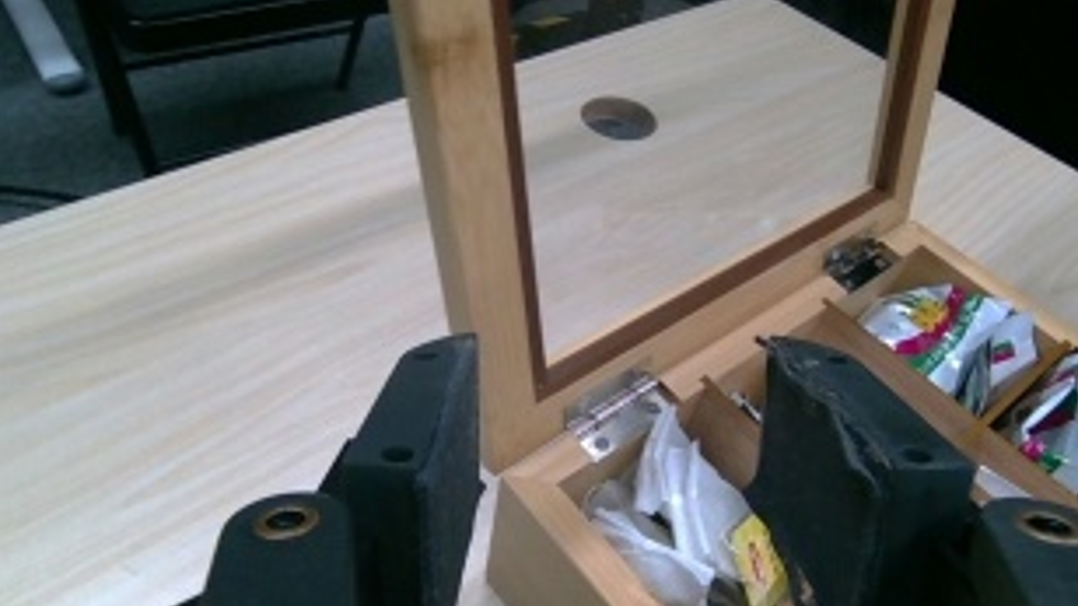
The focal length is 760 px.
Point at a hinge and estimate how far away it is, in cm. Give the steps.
Location: (614, 411)
Edges: (603, 389), (634, 440)
Size in the image = sqrt((634 - 603)**2 + (440 - 389)**2) = 60 px
Physical size ~ 1.9 cm
Distance = focal length * physical size / size in the image = 760 * 1.9 / 60 = 24.1 cm
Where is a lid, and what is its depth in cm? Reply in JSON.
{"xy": [656, 162], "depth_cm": 23.1}
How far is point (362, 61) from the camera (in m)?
1.585
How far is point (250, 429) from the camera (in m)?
0.309
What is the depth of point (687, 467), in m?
0.238
